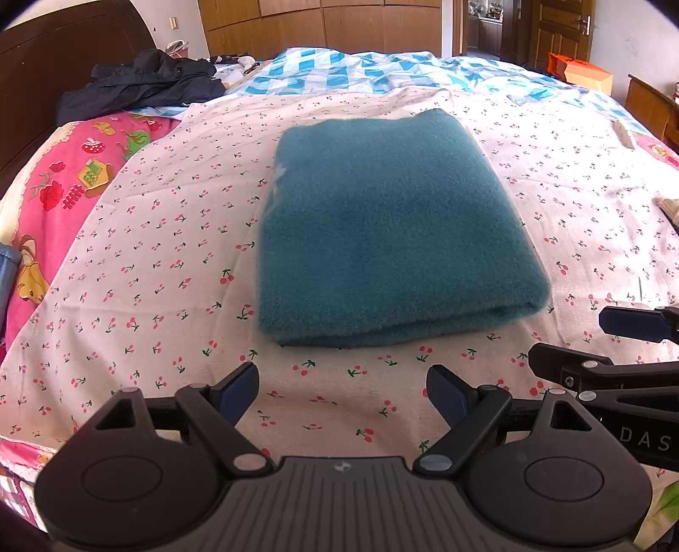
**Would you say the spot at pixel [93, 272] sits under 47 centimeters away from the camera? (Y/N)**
Y.

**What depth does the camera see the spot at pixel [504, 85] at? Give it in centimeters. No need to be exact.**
It's roughly 63 centimeters from the lens.

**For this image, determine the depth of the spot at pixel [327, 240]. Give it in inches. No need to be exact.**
I'd say 8 inches.

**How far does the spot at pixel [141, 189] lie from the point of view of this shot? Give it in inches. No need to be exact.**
About 15 inches from the camera.

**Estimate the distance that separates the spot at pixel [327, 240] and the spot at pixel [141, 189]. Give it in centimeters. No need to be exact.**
35 centimeters

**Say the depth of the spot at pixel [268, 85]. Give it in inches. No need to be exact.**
27 inches, roughly.

